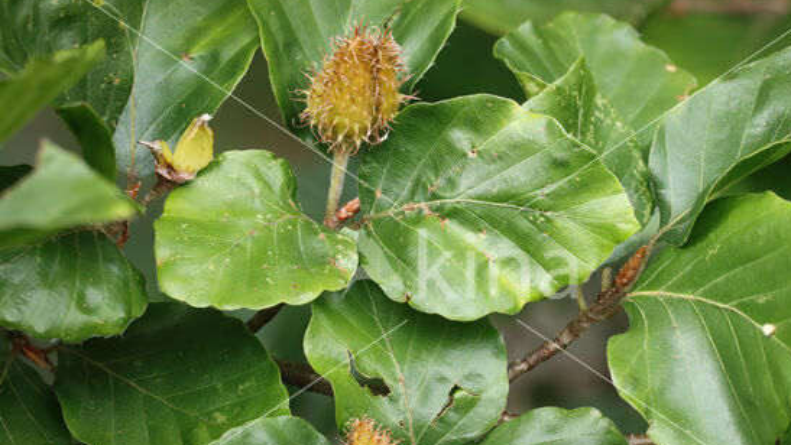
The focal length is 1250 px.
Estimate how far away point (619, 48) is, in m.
0.28
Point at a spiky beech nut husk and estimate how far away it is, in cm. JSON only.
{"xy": [356, 90], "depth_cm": 24.3}
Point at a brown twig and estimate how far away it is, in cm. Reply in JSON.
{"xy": [583, 318], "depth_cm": 26.2}
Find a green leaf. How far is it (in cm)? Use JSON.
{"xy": [486, 208], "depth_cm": 24.2}
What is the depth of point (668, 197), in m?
0.26
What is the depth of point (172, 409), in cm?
24.5
